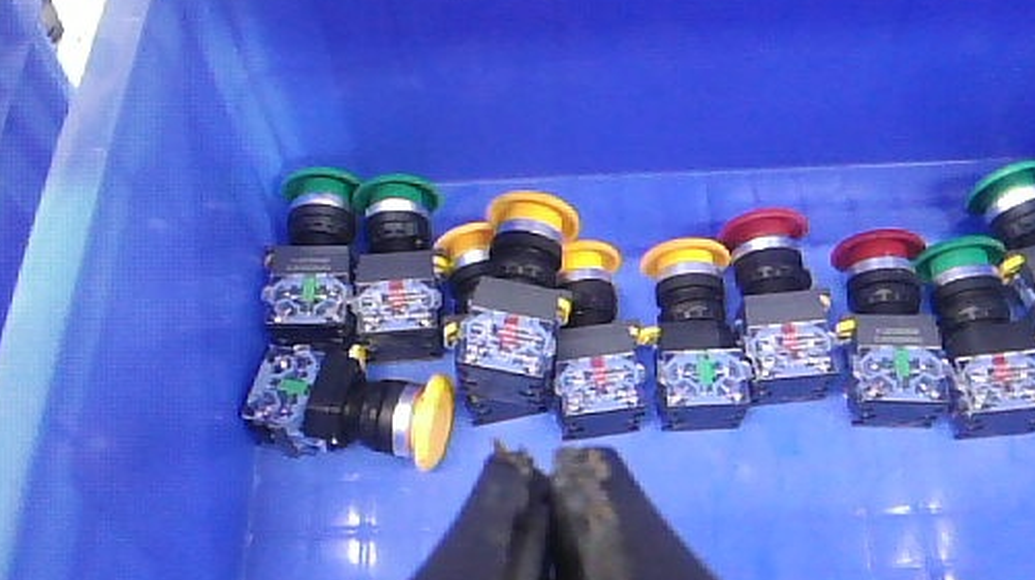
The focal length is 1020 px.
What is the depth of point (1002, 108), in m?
0.453
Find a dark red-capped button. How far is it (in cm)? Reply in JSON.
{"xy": [868, 244], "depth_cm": 42.1}
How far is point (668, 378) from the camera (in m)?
0.400
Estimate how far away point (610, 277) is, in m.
0.423
